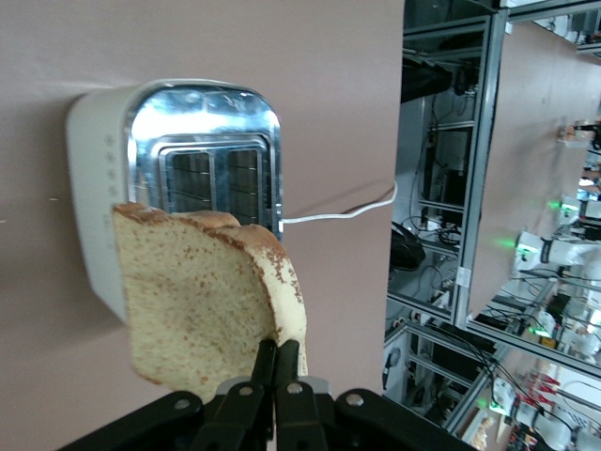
(1) Okay, how far behind the spot at pixel x=261, y=235 does the spot at pixel x=380, y=381 sit?
Solution: 86.5 centimetres
(2) What depth does the camera see the spot at pixel x=267, y=141 at?
Solution: 34.6 centimetres
(3) From where the camera sits, does the spot at pixel x=543, y=205 lie nearer than the spot at pixel x=282, y=433? Yes or no?
Solution: no
(4) From the camera's point of view, is the spot at pixel x=73, y=365 more than 20 centimetres away? Yes or no?
Solution: yes
(5) What's the distance to the spot at pixel x=336, y=377 from the camera position?
Solution: 86.0 centimetres
